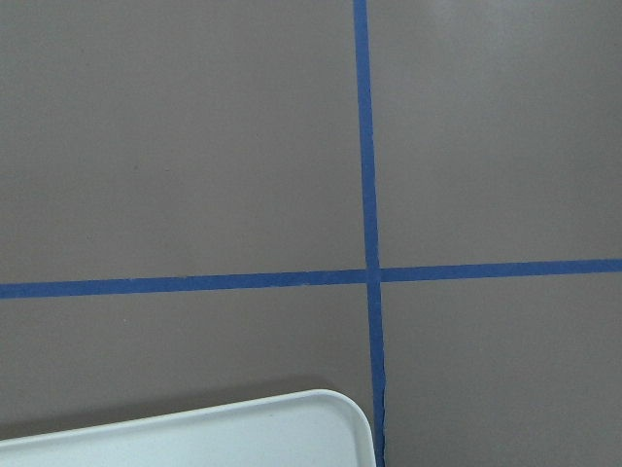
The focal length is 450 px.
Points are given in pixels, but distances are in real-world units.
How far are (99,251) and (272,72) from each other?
0.18 m

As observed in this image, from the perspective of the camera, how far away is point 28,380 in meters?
0.30

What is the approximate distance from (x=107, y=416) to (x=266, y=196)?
183 millimetres

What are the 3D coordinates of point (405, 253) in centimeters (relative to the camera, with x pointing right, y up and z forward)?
(6.8, -1.2, 32.8)

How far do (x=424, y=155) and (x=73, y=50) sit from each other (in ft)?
0.86

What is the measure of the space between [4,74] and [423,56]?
0.985 feet

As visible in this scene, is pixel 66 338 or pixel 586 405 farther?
pixel 586 405

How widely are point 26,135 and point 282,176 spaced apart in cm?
17.8

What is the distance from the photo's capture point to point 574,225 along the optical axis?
341mm

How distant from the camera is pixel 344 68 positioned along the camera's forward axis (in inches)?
13.18

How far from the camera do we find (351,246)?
32.5 cm

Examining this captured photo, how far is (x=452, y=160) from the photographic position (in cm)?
33.6

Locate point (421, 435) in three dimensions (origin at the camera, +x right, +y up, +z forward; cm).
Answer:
(7.7, -14.0, 31.8)

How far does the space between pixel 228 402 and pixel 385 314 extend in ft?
0.41

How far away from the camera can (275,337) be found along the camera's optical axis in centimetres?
31.5

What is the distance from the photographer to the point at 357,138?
331 millimetres

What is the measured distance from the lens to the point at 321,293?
320 mm

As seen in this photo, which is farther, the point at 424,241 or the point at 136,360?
the point at 424,241

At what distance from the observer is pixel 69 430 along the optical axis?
29.7 centimetres

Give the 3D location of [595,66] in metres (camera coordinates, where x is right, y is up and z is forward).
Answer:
(0.223, 0.133, 0.353)

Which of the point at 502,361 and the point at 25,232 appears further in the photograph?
the point at 502,361
